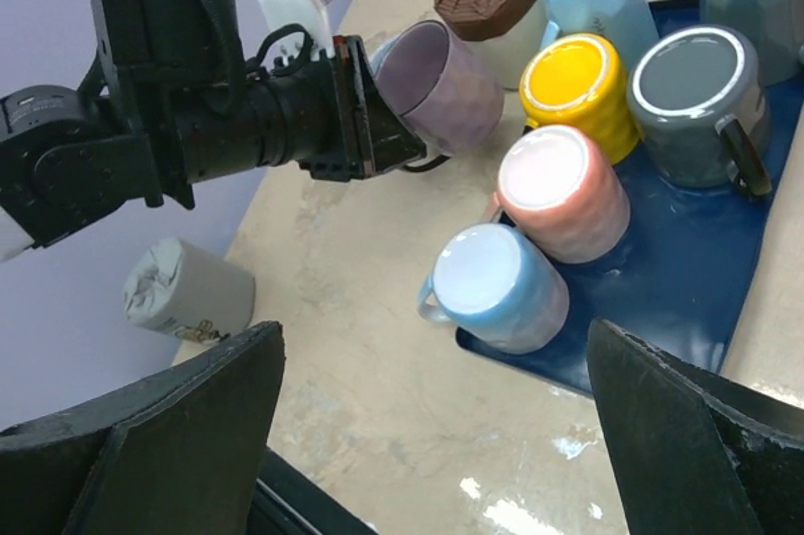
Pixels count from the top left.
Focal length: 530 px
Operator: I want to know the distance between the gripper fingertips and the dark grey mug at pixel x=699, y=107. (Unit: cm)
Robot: 29 cm
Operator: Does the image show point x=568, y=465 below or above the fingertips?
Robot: Below
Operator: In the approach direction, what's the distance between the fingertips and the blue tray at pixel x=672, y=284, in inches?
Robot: 6 in
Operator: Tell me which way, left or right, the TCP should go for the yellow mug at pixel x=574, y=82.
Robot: Right
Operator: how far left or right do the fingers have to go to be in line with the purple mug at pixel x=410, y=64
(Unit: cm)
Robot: Left: 2 cm
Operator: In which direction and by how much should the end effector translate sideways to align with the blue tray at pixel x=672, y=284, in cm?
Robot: Right: 18 cm
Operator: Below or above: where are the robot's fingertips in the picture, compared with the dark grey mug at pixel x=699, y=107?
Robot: Below
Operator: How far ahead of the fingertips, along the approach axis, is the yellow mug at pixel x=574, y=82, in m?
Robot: 0.29 m
